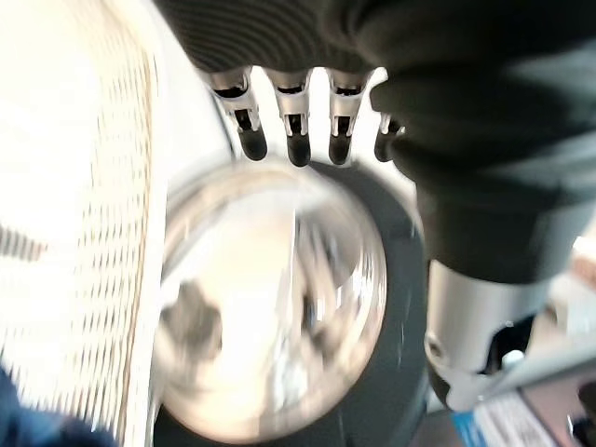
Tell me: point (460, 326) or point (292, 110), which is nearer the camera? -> Between point (460, 326) and point (292, 110), the lens is nearest to point (460, 326).
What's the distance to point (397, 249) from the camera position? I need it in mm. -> Looking through the camera, point (397, 249) is about 350 millimetres away.
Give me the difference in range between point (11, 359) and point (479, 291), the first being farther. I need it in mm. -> The camera's distance to point (11, 359) is greater than its distance to point (479, 291) by 123 millimetres.
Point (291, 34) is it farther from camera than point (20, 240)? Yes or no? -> No.
